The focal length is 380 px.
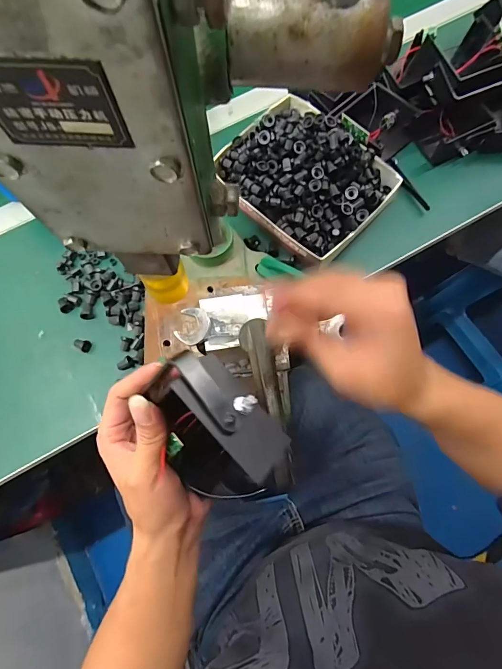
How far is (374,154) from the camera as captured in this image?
485mm

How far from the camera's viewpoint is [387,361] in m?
0.236

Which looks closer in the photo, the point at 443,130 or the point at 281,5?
the point at 281,5

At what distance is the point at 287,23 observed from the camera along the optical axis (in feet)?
0.435

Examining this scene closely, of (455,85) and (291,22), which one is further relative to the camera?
(455,85)

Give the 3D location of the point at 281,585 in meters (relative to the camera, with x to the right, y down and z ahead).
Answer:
(0.029, 0.238, 0.359)

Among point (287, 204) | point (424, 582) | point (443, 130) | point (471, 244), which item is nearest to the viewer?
point (424, 582)

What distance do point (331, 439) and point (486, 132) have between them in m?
0.484

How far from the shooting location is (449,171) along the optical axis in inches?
20.82

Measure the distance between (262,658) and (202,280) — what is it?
351 millimetres

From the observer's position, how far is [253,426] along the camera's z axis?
239 millimetres

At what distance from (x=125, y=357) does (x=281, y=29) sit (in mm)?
381

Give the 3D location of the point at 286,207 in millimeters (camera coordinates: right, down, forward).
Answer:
(43, -155, 460)

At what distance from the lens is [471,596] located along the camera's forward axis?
0.234 m

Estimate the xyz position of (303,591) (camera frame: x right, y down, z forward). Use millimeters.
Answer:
(46, 226, 333)

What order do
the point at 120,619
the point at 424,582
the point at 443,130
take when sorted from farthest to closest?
the point at 443,130, the point at 120,619, the point at 424,582

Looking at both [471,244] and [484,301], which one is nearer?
[471,244]

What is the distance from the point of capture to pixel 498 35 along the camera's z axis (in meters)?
0.472

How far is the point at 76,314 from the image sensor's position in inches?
18.72

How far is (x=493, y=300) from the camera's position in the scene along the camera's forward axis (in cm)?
129.9

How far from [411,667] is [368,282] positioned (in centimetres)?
22.1

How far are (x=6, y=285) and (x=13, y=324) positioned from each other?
52mm

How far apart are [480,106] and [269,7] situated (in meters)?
0.525
